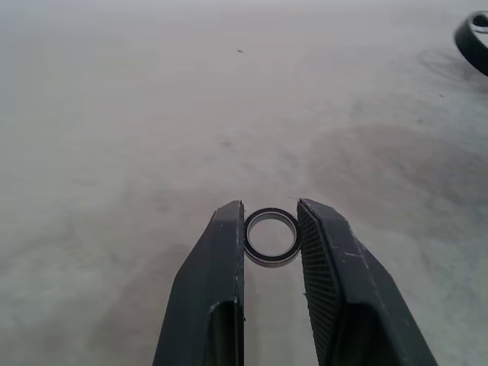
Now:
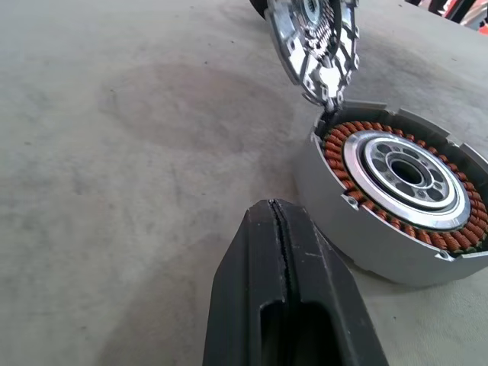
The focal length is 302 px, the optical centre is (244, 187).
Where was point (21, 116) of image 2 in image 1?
[280, 170]
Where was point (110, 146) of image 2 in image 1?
[353, 203]
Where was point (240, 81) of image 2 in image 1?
[459, 140]
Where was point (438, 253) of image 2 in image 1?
out of view
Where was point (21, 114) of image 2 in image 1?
[280, 169]
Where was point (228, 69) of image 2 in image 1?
[442, 126]
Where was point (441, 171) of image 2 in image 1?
out of view
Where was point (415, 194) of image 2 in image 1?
out of view
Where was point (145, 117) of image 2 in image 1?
[375, 177]
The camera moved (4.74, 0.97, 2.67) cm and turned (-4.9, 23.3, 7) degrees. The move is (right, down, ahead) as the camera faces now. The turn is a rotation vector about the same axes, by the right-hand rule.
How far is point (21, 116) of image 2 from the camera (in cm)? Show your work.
Same point in image 1: (280, 170)
Lens distortion: small
Without the rotation = (280, 170) rotated by (4.9, -23.3, -7) degrees = (150, 146)
Parallax in x = 150 - 21 = 129 px
Pixels from centre = 150 - 244 = -94 px
Depth = (focal length * move right - pixels from centre * move ahead) / parallax = (302 * 4.74 - (-94) * 2.67) / 129 = (1431.48 - (-250.98)) / 129 = 1682.46 / 129 = 13.0 cm
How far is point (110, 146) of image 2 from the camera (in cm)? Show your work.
Same point in image 1: (353, 203)
Lens distortion: small
Without the rotation = (353, 203) rotated by (4.9, -23.3, -7) degrees = (226, 171)
Parallax in x = 226 - 110 = 116 px
Pixels from centre = 226 - 244 = -18 px
Depth = (focal length * move right - pixels from centre * move ahead) / parallax = (302 * 4.74 - (-18) * 2.67) / 116 = (1431.48 - (-48.06)) / 116 = 1479.54 / 116 = 12.8 cm
